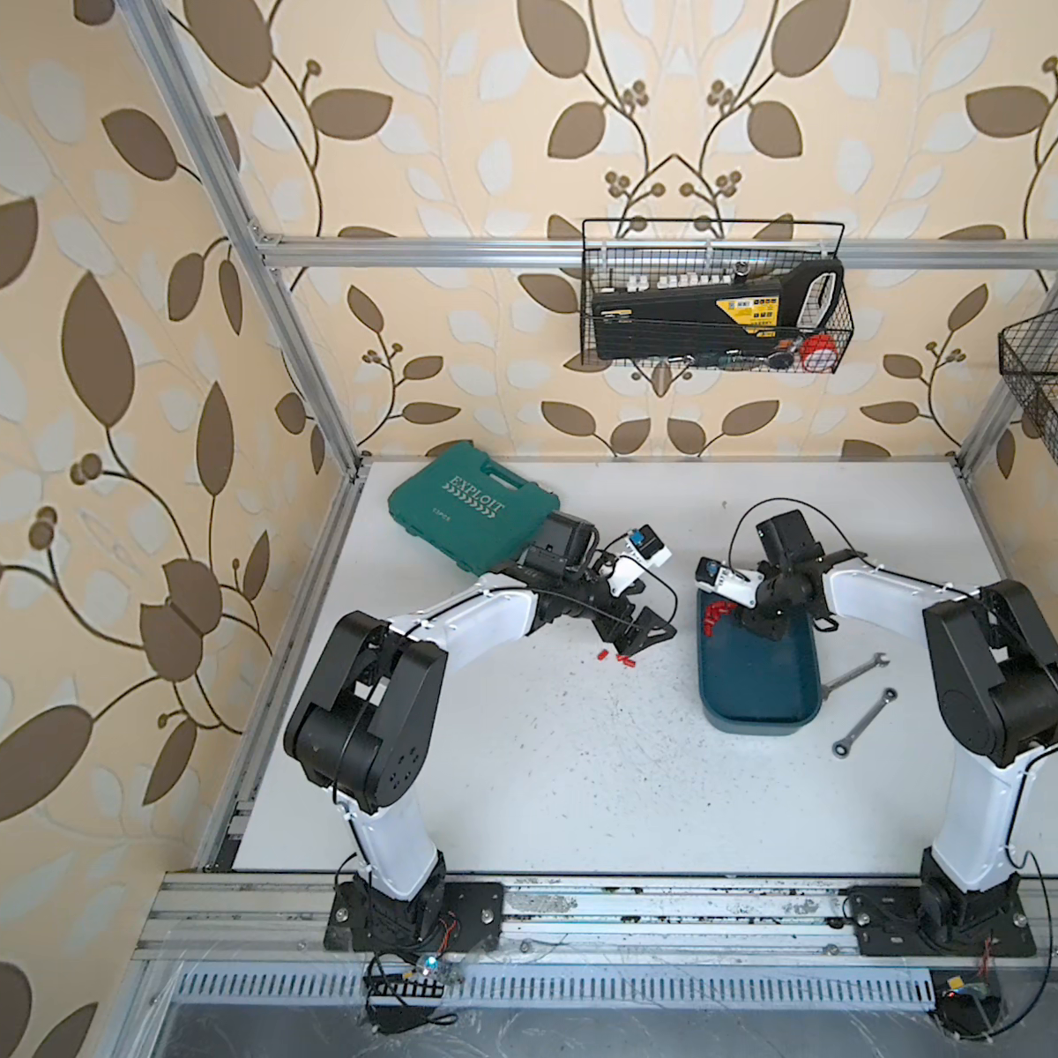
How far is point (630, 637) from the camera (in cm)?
81.0
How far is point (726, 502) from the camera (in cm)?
117.2
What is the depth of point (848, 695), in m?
0.94
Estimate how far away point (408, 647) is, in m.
0.52
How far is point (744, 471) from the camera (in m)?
1.22
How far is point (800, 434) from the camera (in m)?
1.22
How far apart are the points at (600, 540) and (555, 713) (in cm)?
29.0
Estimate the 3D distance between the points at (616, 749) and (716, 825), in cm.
16.0
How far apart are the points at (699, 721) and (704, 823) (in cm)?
13.3
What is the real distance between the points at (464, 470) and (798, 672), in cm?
65.5
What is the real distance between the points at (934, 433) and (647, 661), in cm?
70.8
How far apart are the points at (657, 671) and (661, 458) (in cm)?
46.4
